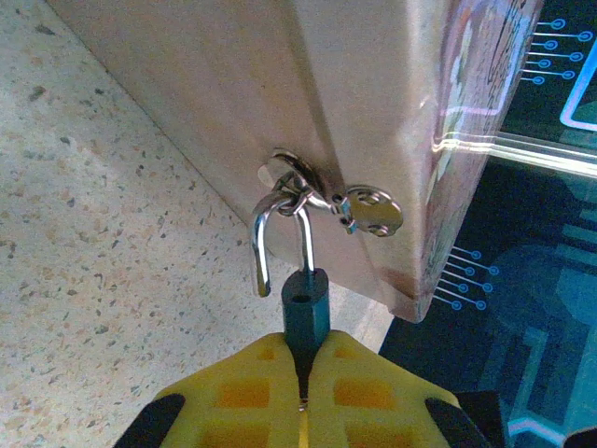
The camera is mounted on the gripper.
Distance of the padlock seen at (306, 308) from the gripper fingertips? -> 0.8 inches
What's the horizontal offset of the pink picture tin seen at (373, 103) from the tool tip in this view? -> 0.4 inches to the right
How far are the tips of the gripper jaws from the thin silver shackle seen at (261, 247)? -> 1.2 inches
displacement to the hasp seen at (297, 182), fingertip origin, gripper axes -> 0.1 inches to the left, then 1.6 inches up, then 0.6 inches forward
Up or down, going by the wrist camera, to point the end effector at the pink picture tin seen at (373, 103)? -> up
